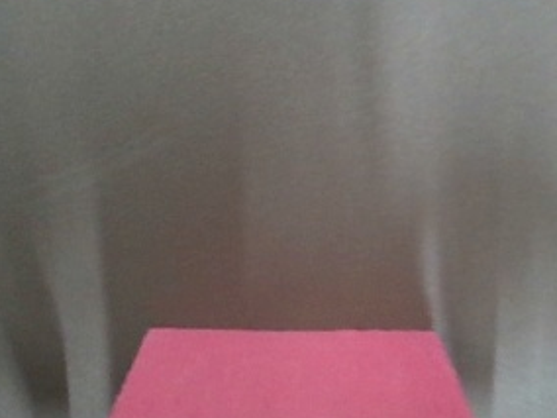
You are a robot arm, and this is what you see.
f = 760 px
Question: What distance is the spot at (116,40) from the camera at (mm)? No need to be exact.
Answer: roughly 148 millimetres

Question: Estimate how far the spot at (75,65) lies from the spot at (550,234) in the physical scene. Give it in mm. No need to be exact.
Answer: roughly 101 millimetres

Question: Where along the depth axis is the spot at (75,65), counting from the camera (mm)? No need to be exact.
Answer: roughly 150 millimetres

Question: For this image, determine the depth of the spot at (550,234). Give it in mm. No need to be exact.
Answer: roughly 155 millimetres

Question: So how far away from us is the spot at (124,393) in this picture (mm)? No need to be exact.
Answer: roughly 135 millimetres

Question: Give me the depth of the spot at (408,148). Give it in mm. No need to be exact.
Answer: roughly 151 millimetres

Question: At what distance from the camera does the spot at (471,334) appear (mm)? No need to be exact.
Answer: roughly 160 millimetres

Question: For the log: distance between the spot at (124,393) and the spot at (220,169) (mm)? No need to be exact.
Answer: roughly 47 millimetres

